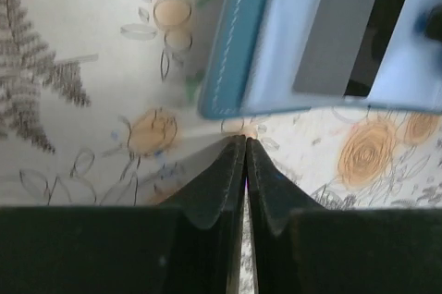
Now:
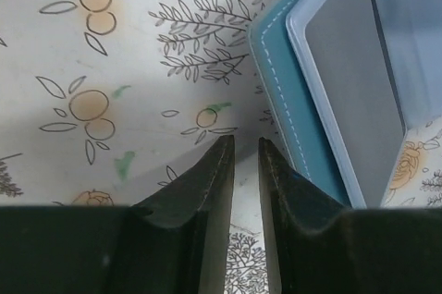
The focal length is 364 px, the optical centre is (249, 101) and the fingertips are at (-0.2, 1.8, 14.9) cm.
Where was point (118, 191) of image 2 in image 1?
[184, 114]
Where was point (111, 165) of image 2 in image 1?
[182, 82]
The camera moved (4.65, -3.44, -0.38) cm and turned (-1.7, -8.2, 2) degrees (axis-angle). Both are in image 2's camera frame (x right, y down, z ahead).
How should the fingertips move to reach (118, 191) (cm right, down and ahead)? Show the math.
In image 1: (184, 114)
Lens distortion: small
With the camera's turn undone = (184, 114) rotated by (1.7, 8.2, -2) degrees = (237, 104)
Parallax in x = 237 - 118 = 119 px
Pixels from centre = 237 - 249 = -12 px
Depth = (focal length * move right - pixels from centre * move ahead) / parallax = (364 * 4.65 - (-12) * (-0.38)) / 119 = (1692.6 - 4.56) / 119 = 1688.04 / 119 = 14.2 cm
Right of the camera = (x - centre x) * depth / focal length = (118 - 249) * 14.2 / 364 = -5.1 cm
Down from the camera = (y - centre y) * depth / focal length = (191 - 101) * 14.2 / 364 = 3.5 cm
From the fingertips = (right, down, depth) - fingertips = (-5.1, 3.5, 14.2) - (-0.2, 1.8, 14.9) = (-4.9, 1.7, -0.7) cm
Between the fingers? maybe
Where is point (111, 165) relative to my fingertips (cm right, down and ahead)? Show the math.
In image 1: (182, 82)
Lens distortion: small
With the camera's turn undone = (182, 82) rotated by (1.7, 8.2, -2) degrees = (234, 73)
Parallax in x = 234 - 111 = 123 px
Pixels from centre = 234 - 249 = -15 px
Depth = (focal length * move right - pixels from centre * move ahead) / parallax = (364 * 4.65 - (-15) * (-0.38)) / 123 = (1692.6 - 5.7) / 123 = 1686.9 / 123 = 13.7 cm
Right of the camera = (x - centre x) * depth / focal length = (111 - 249) * 13.7 / 364 = -5.2 cm
Down from the camera = (y - centre y) * depth / focal length = (165 - 101) * 13.7 / 364 = 2.4 cm
From the fingertips = (right, down, depth) - fingertips = (-5.2, 2.4, 13.7) - (-0.2, 1.8, 14.9) = (-5.0, 0.6, -1.2) cm
Between the fingers? no
